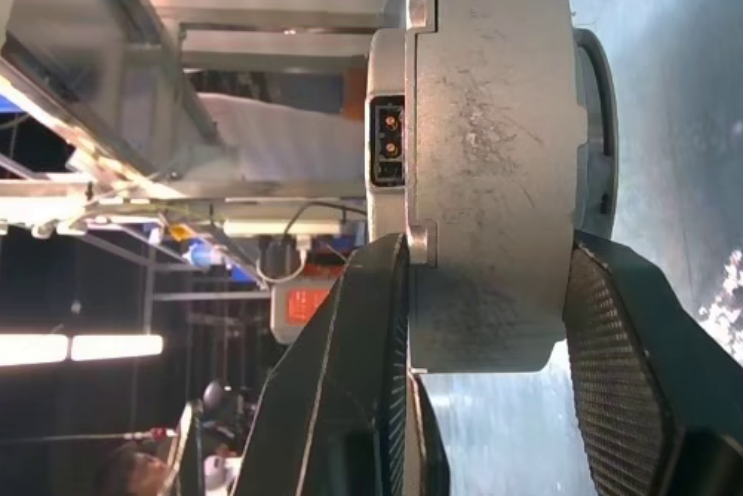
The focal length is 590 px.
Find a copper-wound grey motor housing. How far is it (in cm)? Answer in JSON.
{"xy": [493, 125], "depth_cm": 9.2}
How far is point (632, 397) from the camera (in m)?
0.068
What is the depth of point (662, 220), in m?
0.188
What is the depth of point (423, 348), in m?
0.099
